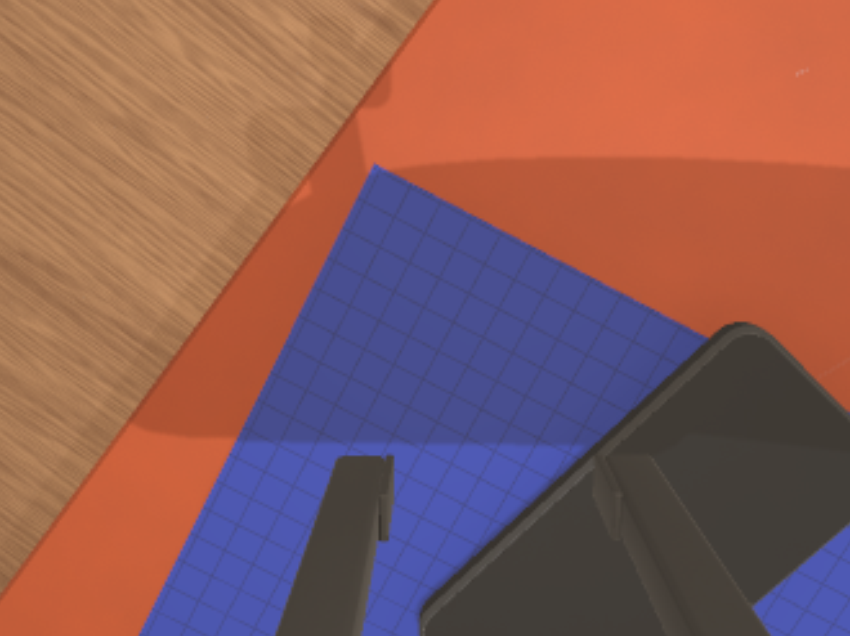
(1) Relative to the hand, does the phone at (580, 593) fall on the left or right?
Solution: Right.
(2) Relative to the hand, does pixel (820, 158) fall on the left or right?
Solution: Right.
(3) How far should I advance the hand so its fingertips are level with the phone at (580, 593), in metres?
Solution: Roughly 0.051 m.
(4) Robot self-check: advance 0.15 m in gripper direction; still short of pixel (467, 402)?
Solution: No.
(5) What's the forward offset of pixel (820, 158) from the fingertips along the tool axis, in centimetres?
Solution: Roughly 6.4 cm.
